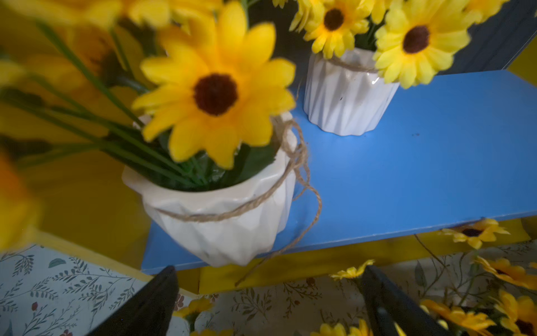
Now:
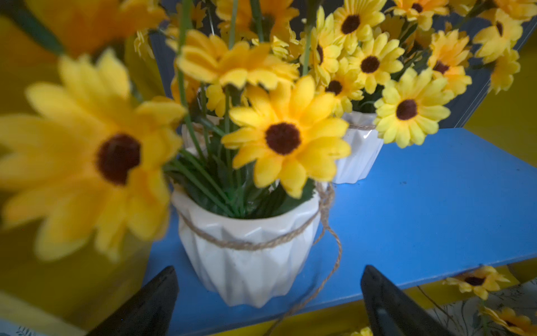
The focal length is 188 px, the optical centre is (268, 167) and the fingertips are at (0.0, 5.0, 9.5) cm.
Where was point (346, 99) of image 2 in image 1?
[348, 33]
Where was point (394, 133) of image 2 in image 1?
[397, 71]
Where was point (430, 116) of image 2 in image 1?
[445, 46]
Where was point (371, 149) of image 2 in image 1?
[380, 95]
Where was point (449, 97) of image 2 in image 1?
[474, 19]
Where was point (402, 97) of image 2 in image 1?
[411, 23]
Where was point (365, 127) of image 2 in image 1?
[375, 68]
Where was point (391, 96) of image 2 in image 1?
[397, 22]
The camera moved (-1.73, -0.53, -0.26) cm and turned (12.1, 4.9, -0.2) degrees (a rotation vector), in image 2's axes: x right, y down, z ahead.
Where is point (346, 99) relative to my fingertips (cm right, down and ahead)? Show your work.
In image 1: (348, 33)
Lens distortion: small
Without the rotation = (348, 33) rotated by (-12.1, -4.9, 0.2) degrees = (322, 89)
Disparity in x = 322 - 346 = -24 px
Pixels from centre = 322 - 268 = 54 px
Depth = (focal length * move right - pixels from centre * move ahead) / disparity = (188 * (-1.73) - 54 * (-0.26)) / (-24) = (-325.24 - (-14.04)) / (-24) = -311.2 / (-24) = 13.0 cm
Right of the camera: about 5.4 cm
Down from the camera: about -4.4 cm
From the fingertips = (right, down, depth) - fingertips = (5.4, -4.4, 13.0) - (0.0, 5.0, 9.5) = (5.4, -9.4, 3.5) cm
Between the fingers? no
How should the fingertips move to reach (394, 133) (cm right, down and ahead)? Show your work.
In image 1: (397, 71)
Lens distortion: small
Without the rotation = (397, 71) rotated by (-12.1, -4.9, 0.2) degrees = (366, 121)
Disparity in x = 366 - 394 = -28 px
Pixels from centre = 366 - 268 = 98 px
Depth = (focal length * move right - pixels from centre * move ahead) / disparity = (188 * (-1.73) - 98 * (-0.26)) / (-28) = (-325.24 - (-25.48)) / (-28) = -299.76 / (-28) = 10.7 cm
Right of the camera = (x - centre x) * depth / focal length = (394 - 268) * 10.7 / 188 = 7.2 cm
Down from the camera = (y - centre y) * depth / focal length = (133 - 167) * 10.7 / 188 = -1.9 cm
From the fingertips = (right, down, depth) - fingertips = (7.2, -1.9, 10.7) - (0.0, 5.0, 9.5) = (7.2, -6.9, 1.2) cm
Between the fingers? no
